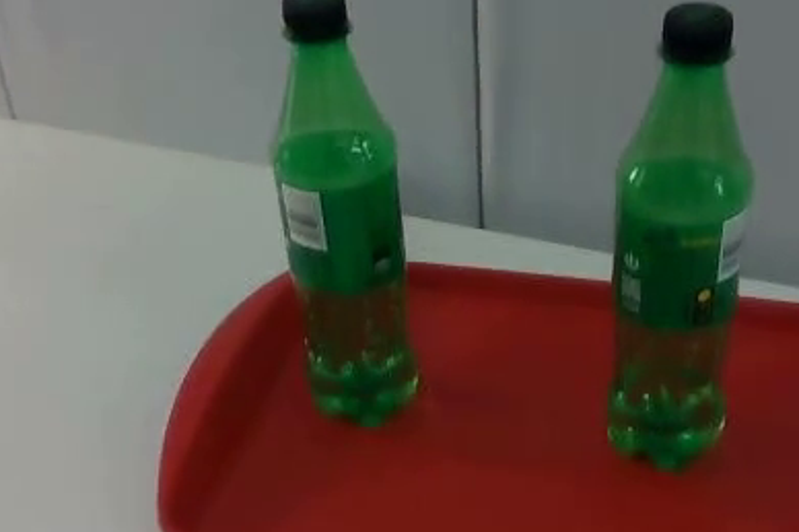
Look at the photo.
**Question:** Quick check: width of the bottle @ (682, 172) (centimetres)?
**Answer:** 5.6 cm

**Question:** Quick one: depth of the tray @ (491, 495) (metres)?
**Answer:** 0.643 m

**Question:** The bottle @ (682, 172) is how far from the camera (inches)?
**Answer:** 21.6 in

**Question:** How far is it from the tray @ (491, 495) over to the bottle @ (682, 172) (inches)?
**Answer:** 7.8 in

